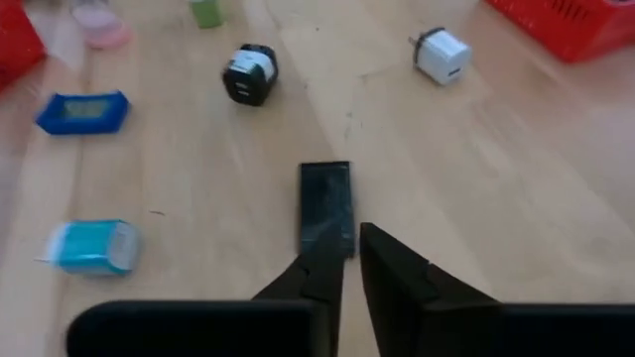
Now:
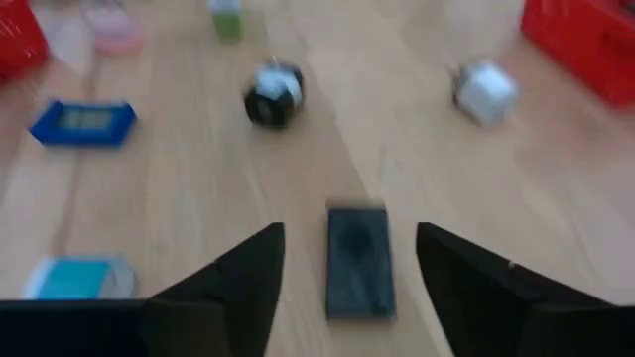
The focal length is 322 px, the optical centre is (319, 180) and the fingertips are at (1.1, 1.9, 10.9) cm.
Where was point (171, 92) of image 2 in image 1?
[159, 79]
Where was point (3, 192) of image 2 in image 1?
[20, 179]
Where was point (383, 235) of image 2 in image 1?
[345, 183]
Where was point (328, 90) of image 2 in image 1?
[300, 64]
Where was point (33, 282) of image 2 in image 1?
[54, 241]
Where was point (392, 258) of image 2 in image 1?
[356, 204]
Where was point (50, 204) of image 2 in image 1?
[60, 184]
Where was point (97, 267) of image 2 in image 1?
[105, 228]
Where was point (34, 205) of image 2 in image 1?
[47, 186]
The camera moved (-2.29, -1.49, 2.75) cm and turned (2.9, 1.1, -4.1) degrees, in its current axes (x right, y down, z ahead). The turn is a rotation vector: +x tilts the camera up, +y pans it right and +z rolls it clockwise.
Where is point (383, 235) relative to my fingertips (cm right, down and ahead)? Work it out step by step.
Same point in image 1: (345, 183)
Lens distortion: small
Corrected for the turn = (345, 183) rotated by (-2.9, -1.1, 4.1) degrees = (338, 201)
Shift in x = 338 − 383 = -45 px
Pixels from centre = 338 − 319 = 19 px
Depth = (focal length × move right − pixels from centre × move ahead) / shift = (322 × (-2.29) − 19 × 2.75) / (-45) = (-737.38 − 52.25) / (-45) = -789.63 / (-45) = 17.5 cm
Right of the camera = (x − centre x) × depth / focal length = (383 − 319) × 17.5 / 322 = 3.5 cm
Down from the camera = (y − centre y) × depth / focal length = (235 − 180) × 17.5 / 322 = 3.0 cm
Offset = (right, down, depth) − fingertips = (3.5, 3.0, 17.5) − (1.1, 1.9, 10.9) = (2.4, 1.1, 6.6) cm
Is that point where the fingertips would close? no
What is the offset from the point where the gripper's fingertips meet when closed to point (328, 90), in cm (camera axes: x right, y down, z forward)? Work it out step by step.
Same point in image 1: (300, 64)
Lens distortion: small
Corrected for the turn = (300, 64) rotated by (-2.9, -1.1, 4.1) degrees = (302, 81)
Shift in x = 302 − 328 = -26 px
Pixels from centre = 302 − 319 = -17 px
Depth = (focal length × move right − pixels from centre × move ahead) / shift = (322 × (-2.29) − (-17) × 2.75) / (-26) = (-737.38 − (-46.75)) / (-26) = -690.63 / (-26) = 26.6 cm
Right of the camera = (x − centre x) × depth / focal length = (328 − 319) × 26.6 / 322 = 0.7 cm
Down from the camera = (y − centre y) × depth / focal length = (90 − 180) × 26.6 / 322 = -7.4 cm
Offset = (right, down, depth) − fingertips = (0.7, -7.4, 26.6) − (1.1, 1.9, 10.9) = (-0.4, -9.3, 15.7) cm
Is that point where the fingertips would close? no
